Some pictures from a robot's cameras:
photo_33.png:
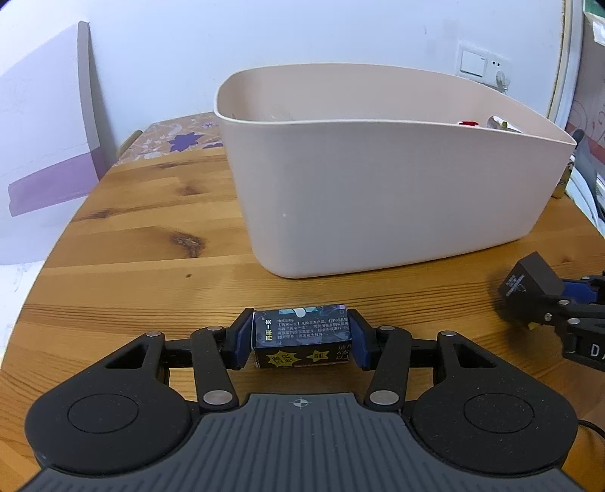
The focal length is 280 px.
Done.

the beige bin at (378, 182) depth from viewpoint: 135 millimeters
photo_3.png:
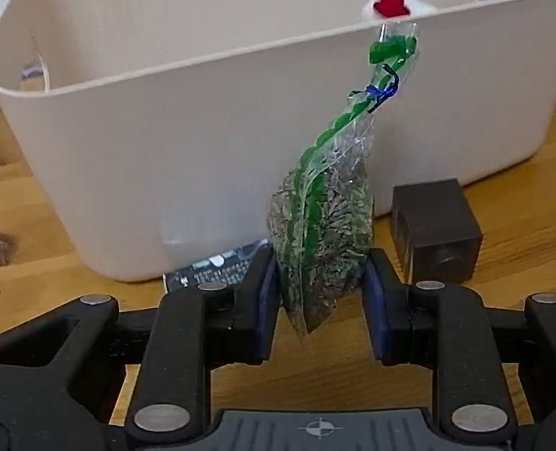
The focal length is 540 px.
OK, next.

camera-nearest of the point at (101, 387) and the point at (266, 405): The point at (101, 387)
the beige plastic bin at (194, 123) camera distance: 190 millimeters
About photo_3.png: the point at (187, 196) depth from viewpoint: 217 millimeters
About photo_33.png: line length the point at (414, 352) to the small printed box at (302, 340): 55 millimeters
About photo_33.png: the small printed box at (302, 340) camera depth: 128 millimeters
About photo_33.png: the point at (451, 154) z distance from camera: 125 millimeters
